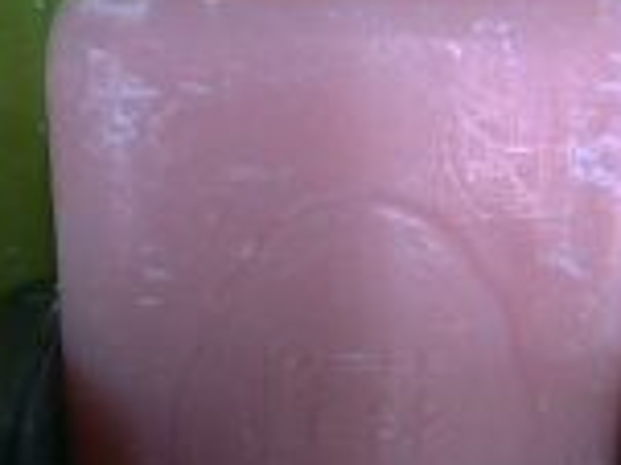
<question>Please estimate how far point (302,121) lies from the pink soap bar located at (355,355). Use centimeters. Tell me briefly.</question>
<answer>roughly 1.7 centimetres</answer>
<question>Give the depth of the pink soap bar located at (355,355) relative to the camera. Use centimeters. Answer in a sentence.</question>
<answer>It's 6.5 centimetres away.</answer>
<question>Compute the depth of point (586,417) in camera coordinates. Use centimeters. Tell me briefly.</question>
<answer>Roughly 6.7 centimetres.</answer>
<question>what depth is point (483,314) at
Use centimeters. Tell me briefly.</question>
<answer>Roughly 6.4 centimetres from the viewpoint.</answer>
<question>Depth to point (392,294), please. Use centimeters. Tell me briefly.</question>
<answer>6.4 centimetres from the camera.</answer>
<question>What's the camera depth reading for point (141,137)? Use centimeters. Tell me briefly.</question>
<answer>Somewhere near 6.3 centimetres.</answer>
